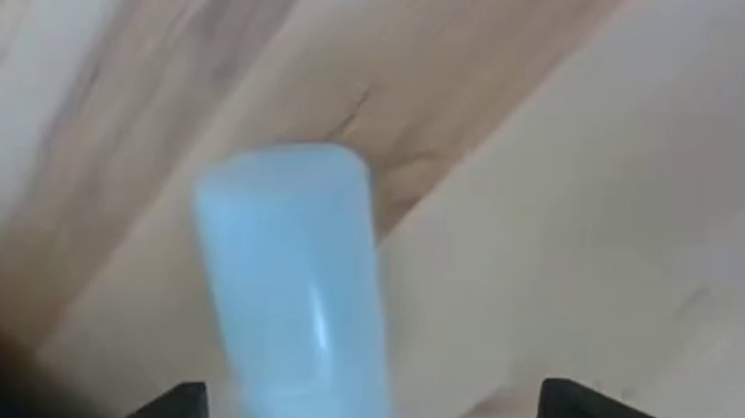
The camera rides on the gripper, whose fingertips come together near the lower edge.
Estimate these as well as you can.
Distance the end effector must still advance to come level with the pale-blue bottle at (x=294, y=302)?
2.7 cm
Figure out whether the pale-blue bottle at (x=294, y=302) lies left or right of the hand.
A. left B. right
A. left
